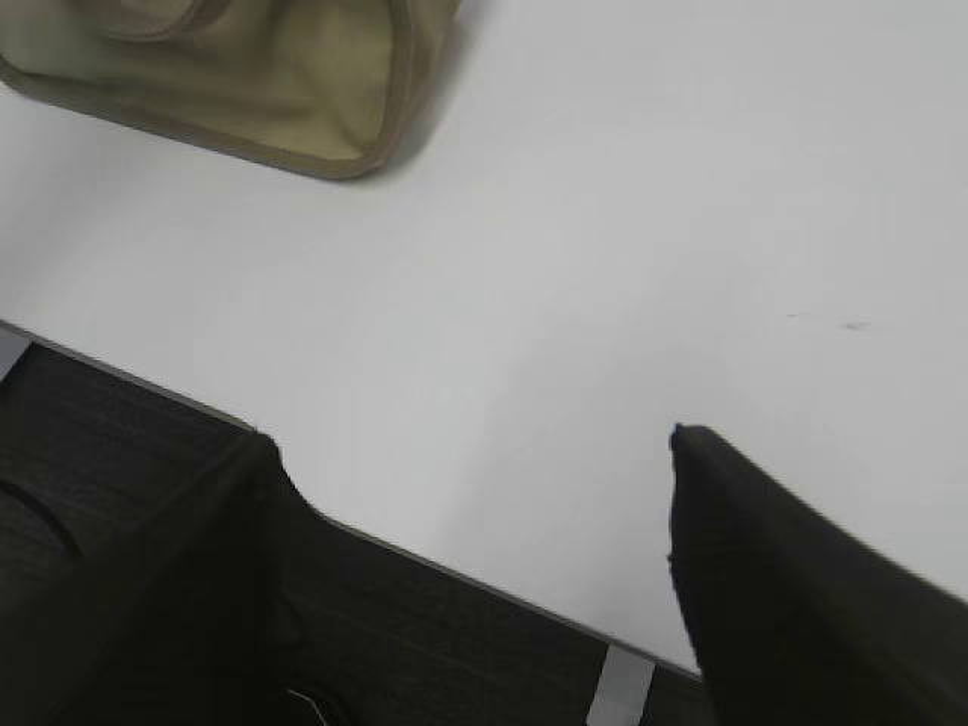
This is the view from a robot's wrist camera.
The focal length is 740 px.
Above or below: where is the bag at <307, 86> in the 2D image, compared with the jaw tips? above
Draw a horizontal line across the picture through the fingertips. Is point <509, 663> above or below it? below
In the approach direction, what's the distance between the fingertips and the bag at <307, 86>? 27.6 centimetres
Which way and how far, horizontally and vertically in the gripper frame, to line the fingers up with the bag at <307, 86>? 7.7 centimetres to the left and 3.4 centimetres up
